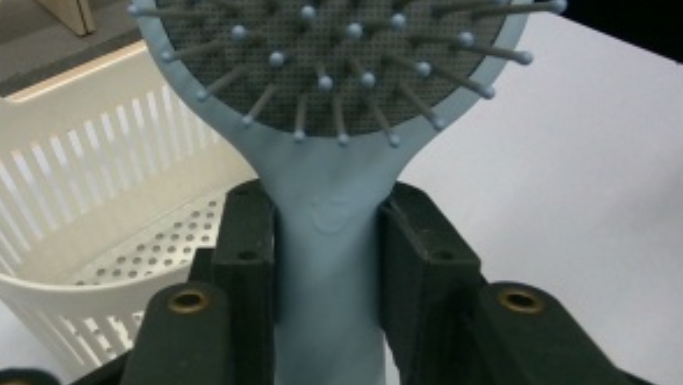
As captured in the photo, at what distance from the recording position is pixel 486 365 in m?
0.07

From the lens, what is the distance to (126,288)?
0.462 ft

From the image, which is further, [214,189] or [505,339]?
[214,189]

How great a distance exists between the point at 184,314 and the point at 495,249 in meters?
0.26

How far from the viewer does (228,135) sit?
0.283ft

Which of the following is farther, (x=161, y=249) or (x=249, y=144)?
(x=161, y=249)

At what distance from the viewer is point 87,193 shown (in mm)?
235

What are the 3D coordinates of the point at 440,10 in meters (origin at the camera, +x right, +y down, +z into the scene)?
(0.015, -0.028, 0.080)

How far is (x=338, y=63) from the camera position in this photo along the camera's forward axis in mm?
82

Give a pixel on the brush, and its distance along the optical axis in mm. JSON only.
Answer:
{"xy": [335, 47], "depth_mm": 81}

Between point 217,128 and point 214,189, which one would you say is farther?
point 214,189

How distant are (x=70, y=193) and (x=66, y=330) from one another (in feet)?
0.30

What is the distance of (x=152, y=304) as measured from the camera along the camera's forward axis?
2.63 inches

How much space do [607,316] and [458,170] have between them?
0.12 metres

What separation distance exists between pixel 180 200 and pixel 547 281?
0.684ft

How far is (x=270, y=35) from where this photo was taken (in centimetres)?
8.0

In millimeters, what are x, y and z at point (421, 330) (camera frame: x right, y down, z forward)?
(12, 21, 79)

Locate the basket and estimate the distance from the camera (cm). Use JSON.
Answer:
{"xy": [40, 216], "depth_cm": 21.7}

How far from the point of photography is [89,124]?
0.22 metres
